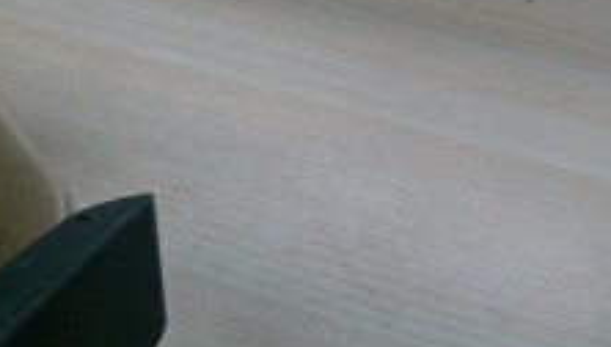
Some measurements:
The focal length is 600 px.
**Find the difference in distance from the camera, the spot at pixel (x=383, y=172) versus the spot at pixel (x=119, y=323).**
roughly 9.2cm

